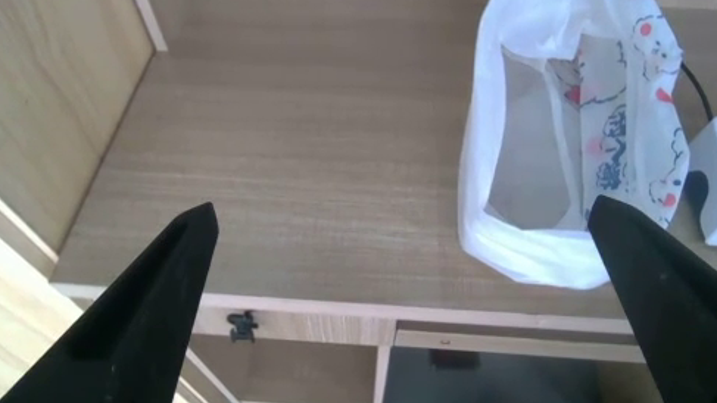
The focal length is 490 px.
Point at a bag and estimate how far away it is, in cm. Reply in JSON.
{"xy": [573, 134], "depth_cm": 50.3}
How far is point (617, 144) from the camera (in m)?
0.46
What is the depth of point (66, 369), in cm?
7.9
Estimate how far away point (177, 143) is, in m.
0.51
